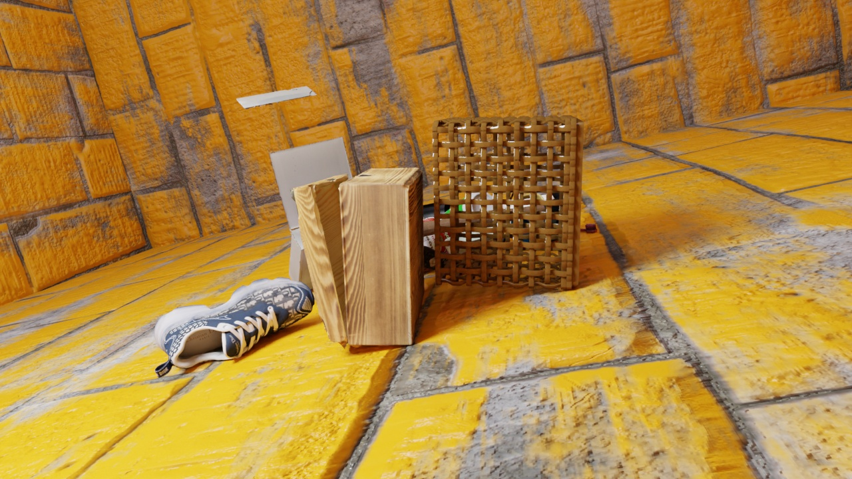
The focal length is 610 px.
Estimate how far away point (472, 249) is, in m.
1.179
